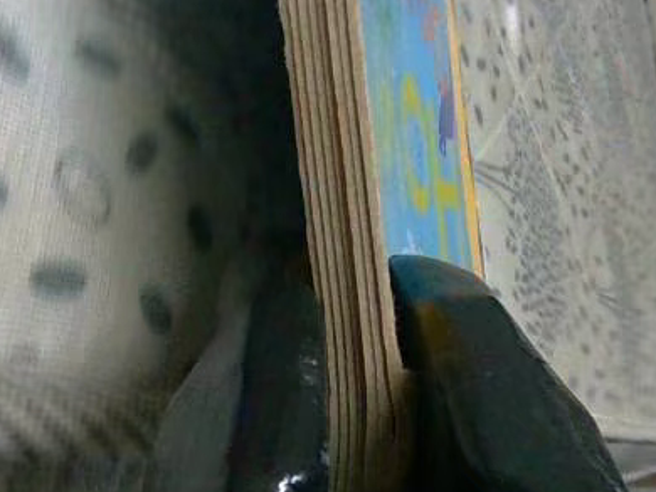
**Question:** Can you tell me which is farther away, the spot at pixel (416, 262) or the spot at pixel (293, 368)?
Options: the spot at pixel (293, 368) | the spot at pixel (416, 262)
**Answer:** the spot at pixel (416, 262)

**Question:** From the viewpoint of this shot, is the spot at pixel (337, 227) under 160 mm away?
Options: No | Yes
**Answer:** Yes

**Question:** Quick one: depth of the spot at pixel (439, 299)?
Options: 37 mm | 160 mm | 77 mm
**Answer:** 77 mm

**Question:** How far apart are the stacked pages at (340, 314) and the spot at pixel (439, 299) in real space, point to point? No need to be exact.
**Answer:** 11 mm

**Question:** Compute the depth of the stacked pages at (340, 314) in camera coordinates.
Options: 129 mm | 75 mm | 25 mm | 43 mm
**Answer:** 75 mm

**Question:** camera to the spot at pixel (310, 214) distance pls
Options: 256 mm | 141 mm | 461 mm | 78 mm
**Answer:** 78 mm

